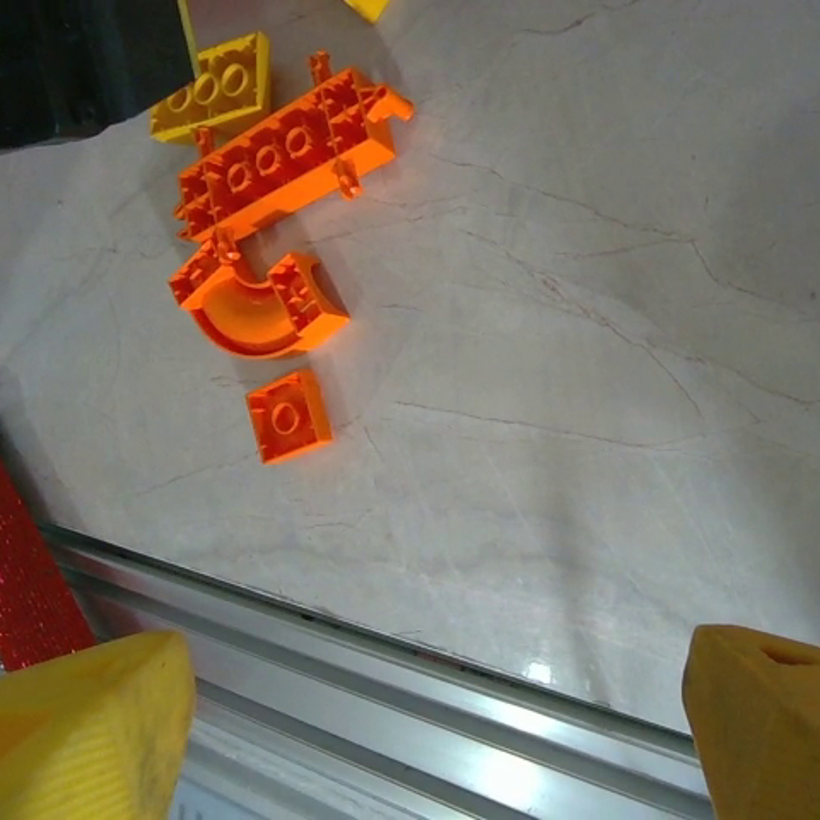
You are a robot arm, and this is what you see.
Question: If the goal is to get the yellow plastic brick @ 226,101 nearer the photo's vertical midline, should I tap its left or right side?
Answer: left

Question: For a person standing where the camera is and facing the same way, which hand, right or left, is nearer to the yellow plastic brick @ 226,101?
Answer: left

